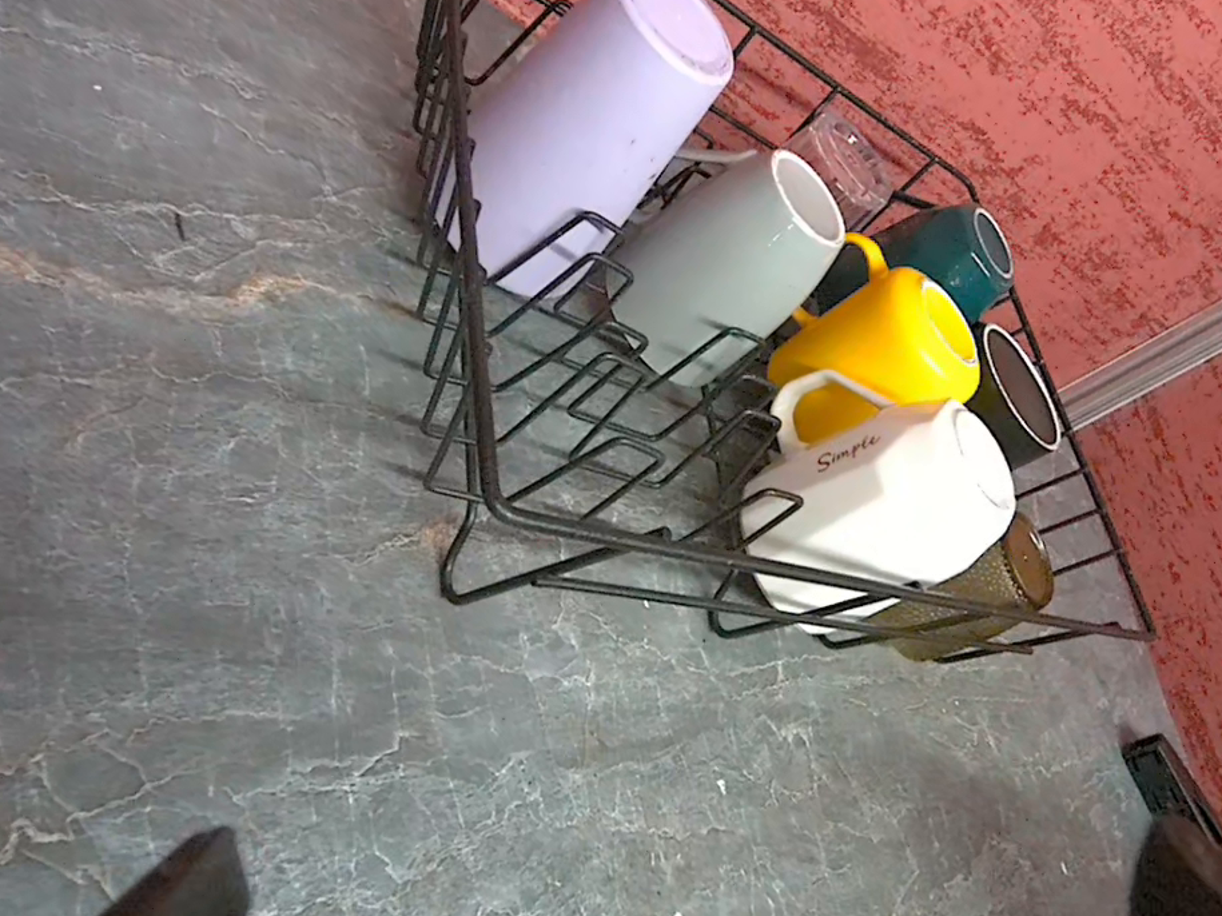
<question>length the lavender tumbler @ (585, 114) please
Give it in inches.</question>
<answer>5.1 inches</answer>
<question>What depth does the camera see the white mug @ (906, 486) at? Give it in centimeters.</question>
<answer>39.1 centimeters</answer>
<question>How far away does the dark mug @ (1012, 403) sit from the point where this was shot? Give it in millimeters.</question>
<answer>513 millimeters</answer>
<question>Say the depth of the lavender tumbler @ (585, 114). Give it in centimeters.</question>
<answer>35.6 centimeters</answer>
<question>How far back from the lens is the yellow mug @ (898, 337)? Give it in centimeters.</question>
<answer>47.4 centimeters</answer>
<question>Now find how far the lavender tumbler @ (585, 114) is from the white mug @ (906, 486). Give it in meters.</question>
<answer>0.199 meters</answer>
